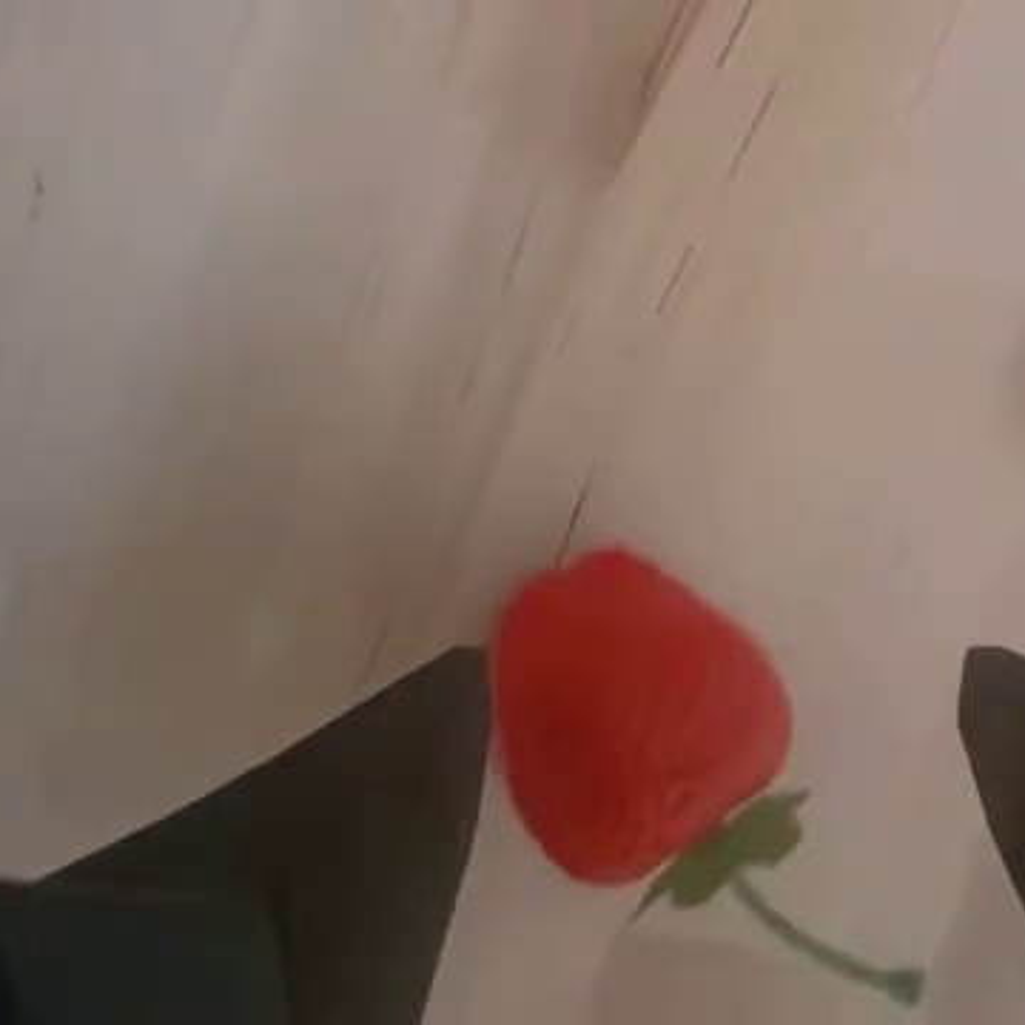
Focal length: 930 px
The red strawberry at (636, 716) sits 11 centimeters from the camera.
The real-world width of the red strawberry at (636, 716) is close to 3 centimeters.
